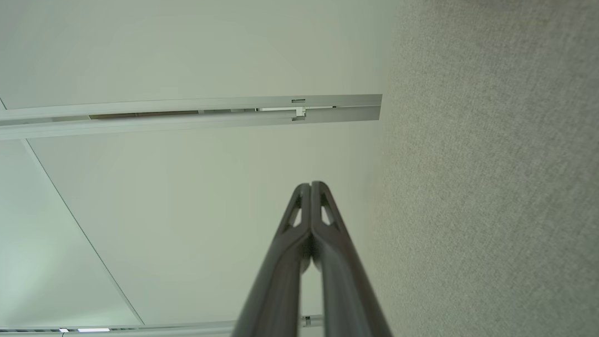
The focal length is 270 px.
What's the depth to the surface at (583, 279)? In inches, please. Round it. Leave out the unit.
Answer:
5
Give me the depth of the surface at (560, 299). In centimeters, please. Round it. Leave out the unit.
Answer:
13
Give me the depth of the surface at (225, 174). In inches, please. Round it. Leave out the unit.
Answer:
33
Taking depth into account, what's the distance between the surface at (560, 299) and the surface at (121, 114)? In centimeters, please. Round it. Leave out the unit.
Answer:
88
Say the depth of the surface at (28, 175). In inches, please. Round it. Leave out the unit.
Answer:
31
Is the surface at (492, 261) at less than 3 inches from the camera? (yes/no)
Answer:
no
